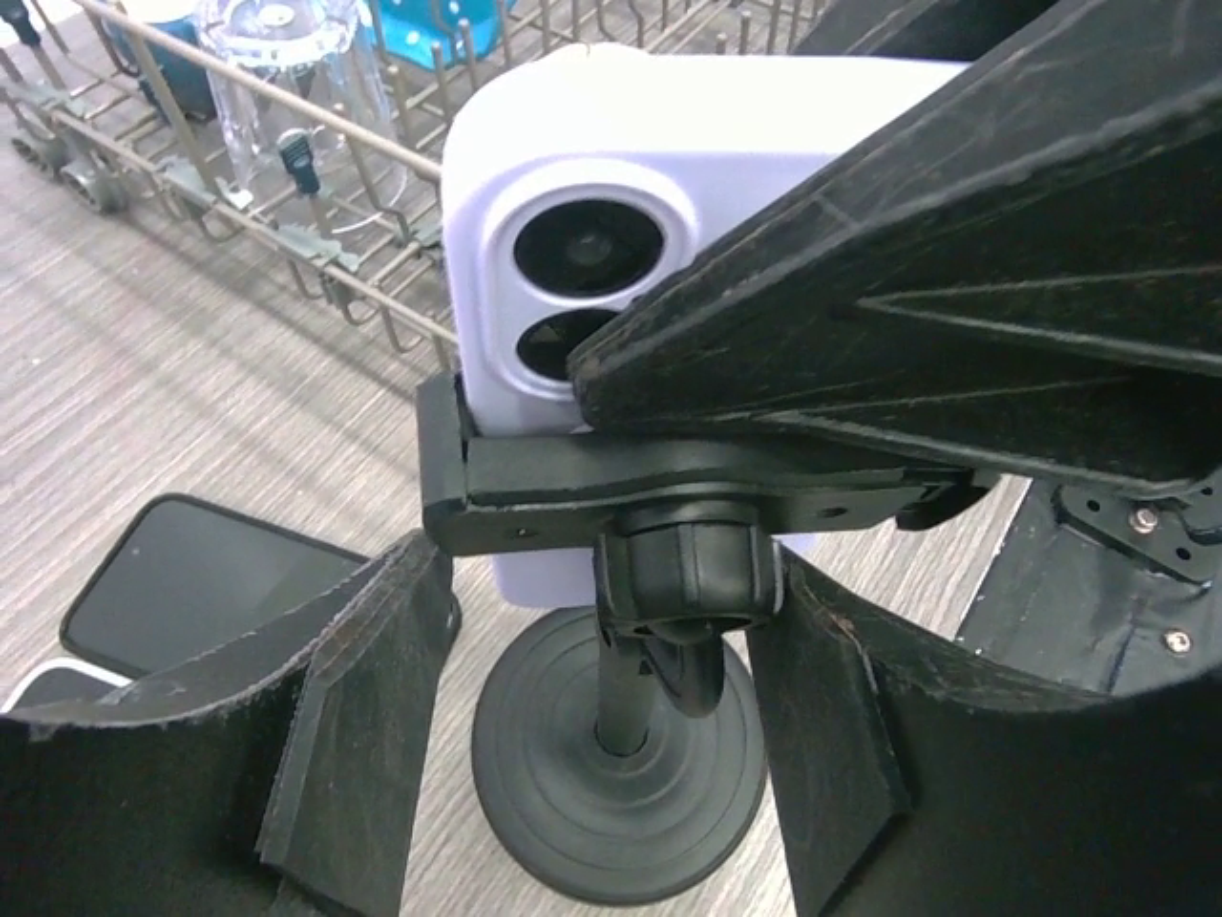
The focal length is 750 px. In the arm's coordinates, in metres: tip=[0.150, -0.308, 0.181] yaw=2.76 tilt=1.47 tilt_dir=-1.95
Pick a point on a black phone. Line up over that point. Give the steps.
Black phone: pixel (197, 574)
Where the gripper would land: (595, 554)
Error right in the image ~ -0.163 m
Error up in the image ~ 0.066 m (measured parallel to the ground, though from here the point appears below the landing spot)
Image right, in the arm's axes = (cos(yaw), sin(yaw)) = (cos(2.76), sin(2.76)) = (-0.928, 0.372)
Image up, in the arm's axes = (-sin(yaw), cos(yaw)) = (-0.372, -0.928)
Move = error right * image right + error up * image up = -0.163 * (-0.928, 0.372) + 0.066 * (-0.372, -0.928) = (0.127, -0.122) m
Target = tip + move = (0.150, -0.308) + (0.127, -0.122) = (0.277, -0.430) m
Length of the move = sqrt(0.127**2 + (-0.122)**2) = 0.176 m
Lined up to begin with (within 0.02 m)? 0.176 >= 0.02, so no
